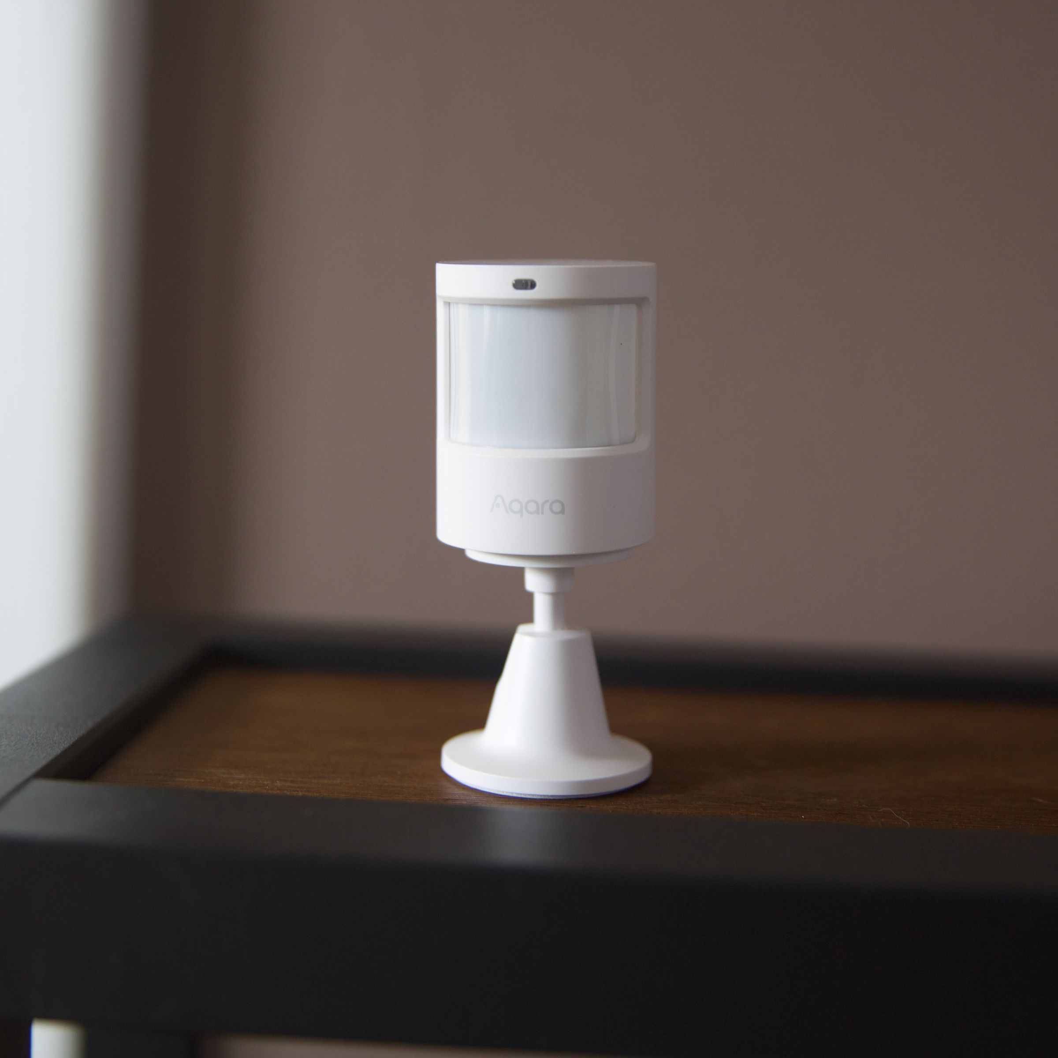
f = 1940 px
The physical width of the sensor lens at pixel (544, 374) comes out to 27 mm.
The breadth of the conical stand at pixel (547, 715) is about 30 mm.
Measured end to end, the circular base plate at pixel (547, 771) is approximately 31 mm.
Seen from the camera, the circular base plate at pixel (547, 771) lies at a depth of 289 mm.
The sensor lens at pixel (544, 374) is at a depth of 285 mm.
